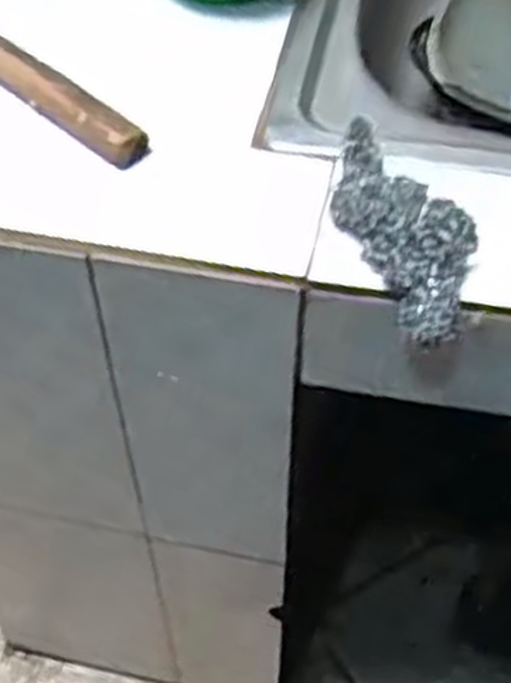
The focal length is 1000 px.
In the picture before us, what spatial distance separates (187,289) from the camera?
68.2cm

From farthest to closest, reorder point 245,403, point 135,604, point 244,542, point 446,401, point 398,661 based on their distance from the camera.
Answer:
point 398,661 → point 135,604 → point 244,542 → point 245,403 → point 446,401

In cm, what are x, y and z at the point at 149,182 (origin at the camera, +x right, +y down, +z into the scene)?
(-7.0, -10.3, 67.5)

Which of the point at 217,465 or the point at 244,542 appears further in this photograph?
the point at 244,542

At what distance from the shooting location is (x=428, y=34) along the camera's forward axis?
0.829 metres

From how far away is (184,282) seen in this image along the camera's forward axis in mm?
680

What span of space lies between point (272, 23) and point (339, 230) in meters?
0.201

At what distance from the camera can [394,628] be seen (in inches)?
56.23

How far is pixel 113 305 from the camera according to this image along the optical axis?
694mm

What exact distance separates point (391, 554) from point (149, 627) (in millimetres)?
418

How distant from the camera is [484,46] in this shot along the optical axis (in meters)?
0.854

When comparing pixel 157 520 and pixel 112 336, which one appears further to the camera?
pixel 157 520

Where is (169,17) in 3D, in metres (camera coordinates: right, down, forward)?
(-0.065, -0.233, 0.773)

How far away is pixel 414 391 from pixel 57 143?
29.2cm

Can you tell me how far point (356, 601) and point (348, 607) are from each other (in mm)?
13

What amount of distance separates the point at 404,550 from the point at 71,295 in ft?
2.952

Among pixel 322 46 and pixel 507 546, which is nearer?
pixel 322 46

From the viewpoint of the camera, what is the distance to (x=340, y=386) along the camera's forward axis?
2.239ft

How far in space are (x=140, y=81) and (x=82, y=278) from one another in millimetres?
151

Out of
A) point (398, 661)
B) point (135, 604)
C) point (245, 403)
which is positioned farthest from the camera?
point (398, 661)

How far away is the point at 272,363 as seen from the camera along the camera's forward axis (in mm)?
720

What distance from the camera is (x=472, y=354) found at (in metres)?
0.640

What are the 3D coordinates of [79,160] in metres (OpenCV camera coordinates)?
(-0.118, -0.119, 0.686)
